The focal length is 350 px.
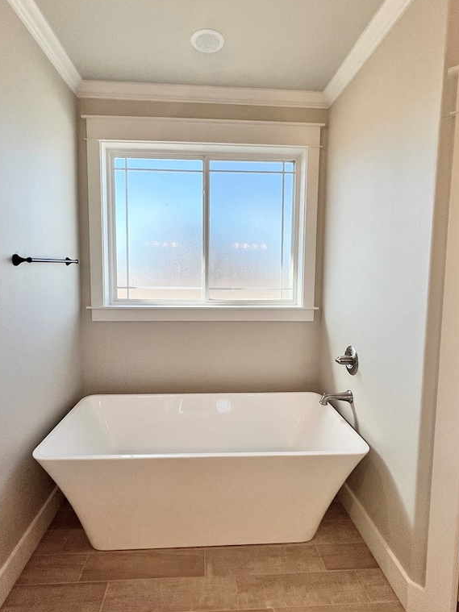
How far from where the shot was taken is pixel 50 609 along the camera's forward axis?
4.70ft

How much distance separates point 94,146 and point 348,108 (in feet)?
5.17

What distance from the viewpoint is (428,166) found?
4.38 ft

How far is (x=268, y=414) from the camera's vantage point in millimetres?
2319

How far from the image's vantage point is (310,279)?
8.05 ft

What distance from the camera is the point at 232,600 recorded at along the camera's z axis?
1.50 m

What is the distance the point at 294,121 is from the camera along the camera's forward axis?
7.57 ft

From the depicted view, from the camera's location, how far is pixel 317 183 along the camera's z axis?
2370mm

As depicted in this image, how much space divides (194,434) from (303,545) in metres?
0.87

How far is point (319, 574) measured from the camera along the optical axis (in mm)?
1639

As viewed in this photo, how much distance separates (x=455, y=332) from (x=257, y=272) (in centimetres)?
144

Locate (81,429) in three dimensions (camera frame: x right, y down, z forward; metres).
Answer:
(-0.85, 0.71, 2.01)

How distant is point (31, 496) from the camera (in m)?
1.72

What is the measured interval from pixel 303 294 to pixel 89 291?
1465 millimetres

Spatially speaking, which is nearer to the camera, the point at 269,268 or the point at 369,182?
the point at 369,182

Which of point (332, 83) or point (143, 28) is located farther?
point (332, 83)

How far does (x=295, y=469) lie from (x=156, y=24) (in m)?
2.17

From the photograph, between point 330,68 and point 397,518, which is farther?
point 330,68

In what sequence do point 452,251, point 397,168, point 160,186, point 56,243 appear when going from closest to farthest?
1. point 452,251
2. point 397,168
3. point 56,243
4. point 160,186

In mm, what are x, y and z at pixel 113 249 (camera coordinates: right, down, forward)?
(-813, -395, 2433)

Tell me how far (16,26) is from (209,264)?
1.56 meters

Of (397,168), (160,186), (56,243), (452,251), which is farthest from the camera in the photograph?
(160,186)

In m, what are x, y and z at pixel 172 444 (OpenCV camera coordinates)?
(-0.37, 0.90, 2.29)
